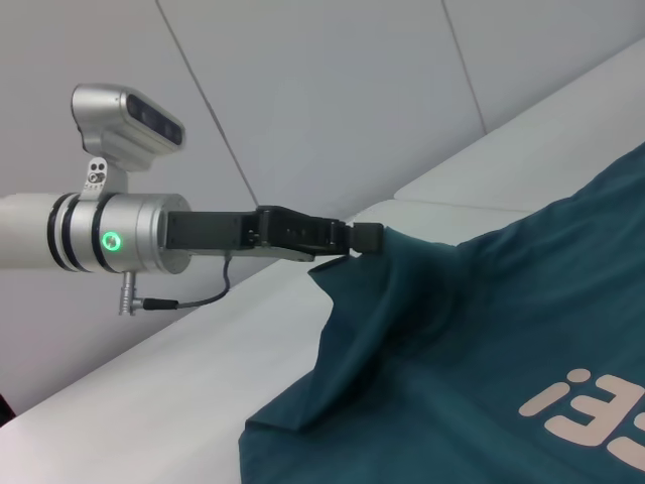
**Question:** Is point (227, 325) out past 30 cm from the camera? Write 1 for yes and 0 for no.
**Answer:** 1

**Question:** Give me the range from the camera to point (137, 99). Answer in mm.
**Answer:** 405 mm

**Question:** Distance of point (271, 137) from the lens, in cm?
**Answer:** 85 cm

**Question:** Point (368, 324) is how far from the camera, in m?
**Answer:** 0.46 m

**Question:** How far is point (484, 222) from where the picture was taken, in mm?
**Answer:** 661 mm

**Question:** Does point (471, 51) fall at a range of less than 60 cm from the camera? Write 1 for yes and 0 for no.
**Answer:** 0

